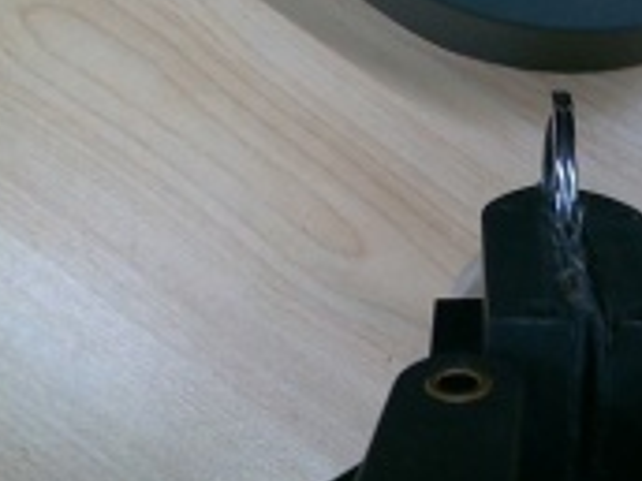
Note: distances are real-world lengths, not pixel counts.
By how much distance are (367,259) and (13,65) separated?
3.98 inches

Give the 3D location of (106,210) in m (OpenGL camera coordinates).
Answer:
(-0.050, 0.007, -0.210)

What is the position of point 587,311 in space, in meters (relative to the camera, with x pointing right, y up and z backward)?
(0.027, -0.007, -0.080)

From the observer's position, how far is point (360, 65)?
0.655 ft

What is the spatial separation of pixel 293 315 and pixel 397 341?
0.084 ft

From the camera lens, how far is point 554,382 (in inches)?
3.09

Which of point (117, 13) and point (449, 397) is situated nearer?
point (449, 397)

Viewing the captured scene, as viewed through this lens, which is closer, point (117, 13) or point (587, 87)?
point (587, 87)

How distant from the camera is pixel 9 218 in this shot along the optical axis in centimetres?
21.6

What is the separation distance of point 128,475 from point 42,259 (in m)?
0.06

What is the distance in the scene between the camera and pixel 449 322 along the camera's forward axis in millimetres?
93

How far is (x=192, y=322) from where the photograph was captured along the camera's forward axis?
8.00 inches

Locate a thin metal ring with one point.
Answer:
[561,158]

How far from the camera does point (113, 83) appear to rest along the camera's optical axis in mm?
213

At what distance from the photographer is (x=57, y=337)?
21.0 centimetres

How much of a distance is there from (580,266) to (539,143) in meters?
0.10

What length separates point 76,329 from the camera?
209 millimetres

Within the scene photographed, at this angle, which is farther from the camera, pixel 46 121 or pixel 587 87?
pixel 46 121
